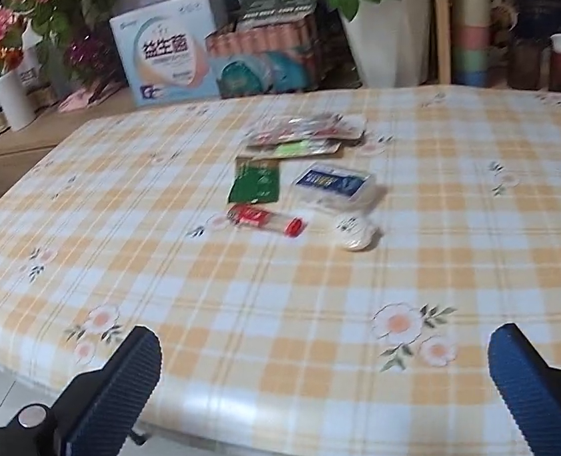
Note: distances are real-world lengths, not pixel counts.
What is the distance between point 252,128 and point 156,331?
0.38 metres

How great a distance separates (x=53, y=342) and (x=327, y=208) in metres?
0.31

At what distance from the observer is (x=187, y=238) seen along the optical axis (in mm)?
438

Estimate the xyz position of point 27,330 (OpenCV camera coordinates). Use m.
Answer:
(-0.273, 0.109, 0.369)

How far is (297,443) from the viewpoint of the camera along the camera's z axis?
9.88 inches

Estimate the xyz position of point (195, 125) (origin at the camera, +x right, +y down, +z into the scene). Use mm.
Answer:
(-148, -174, 685)

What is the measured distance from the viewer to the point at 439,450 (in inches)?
8.70

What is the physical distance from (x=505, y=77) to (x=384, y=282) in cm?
62.3

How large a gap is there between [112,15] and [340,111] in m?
0.91

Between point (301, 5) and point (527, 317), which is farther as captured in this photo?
point (301, 5)

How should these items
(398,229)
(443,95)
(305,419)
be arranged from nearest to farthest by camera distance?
(305,419) → (398,229) → (443,95)

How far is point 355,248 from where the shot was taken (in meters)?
0.36

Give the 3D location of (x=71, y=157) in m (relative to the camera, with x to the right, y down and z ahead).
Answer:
(-0.409, -0.133, 0.716)

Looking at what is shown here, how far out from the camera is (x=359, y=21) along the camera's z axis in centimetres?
62.7

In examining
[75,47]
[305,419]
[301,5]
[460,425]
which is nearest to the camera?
[460,425]

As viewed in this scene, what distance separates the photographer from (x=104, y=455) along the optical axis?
0.254 feet

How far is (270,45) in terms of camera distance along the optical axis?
2.267ft

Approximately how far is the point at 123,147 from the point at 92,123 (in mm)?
245

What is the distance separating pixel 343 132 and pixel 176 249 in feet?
0.86

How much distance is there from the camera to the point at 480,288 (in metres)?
0.30

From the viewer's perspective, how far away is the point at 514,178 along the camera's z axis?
15.91 inches

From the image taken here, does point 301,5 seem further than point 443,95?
Yes

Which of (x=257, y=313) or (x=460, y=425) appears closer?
(x=460, y=425)
